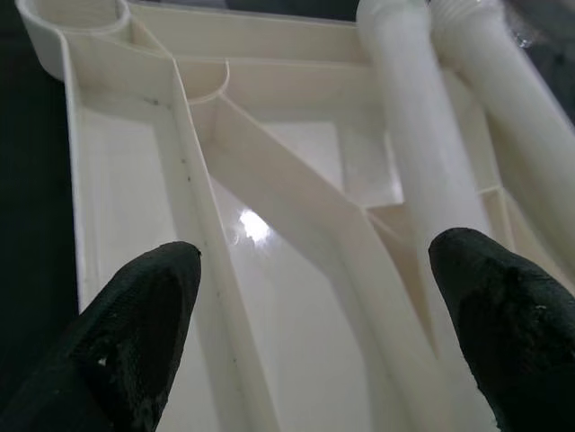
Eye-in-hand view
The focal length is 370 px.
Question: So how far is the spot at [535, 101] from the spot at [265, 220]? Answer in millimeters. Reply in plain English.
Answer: The direct distance between the spot at [535, 101] and the spot at [265, 220] works out to 193 mm.

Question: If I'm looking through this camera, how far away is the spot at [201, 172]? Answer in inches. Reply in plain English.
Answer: Along the camera's viewing axis, the spot at [201, 172] is 6.5 in out.

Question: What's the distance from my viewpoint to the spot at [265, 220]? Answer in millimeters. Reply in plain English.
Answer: Along the camera's viewing axis, the spot at [265, 220] is 194 mm out.

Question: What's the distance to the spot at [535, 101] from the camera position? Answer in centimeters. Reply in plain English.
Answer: Measured from the camera, the spot at [535, 101] is 23.4 cm away.

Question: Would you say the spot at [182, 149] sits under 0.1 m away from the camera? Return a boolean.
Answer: false

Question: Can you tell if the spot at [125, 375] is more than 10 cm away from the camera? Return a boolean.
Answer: false

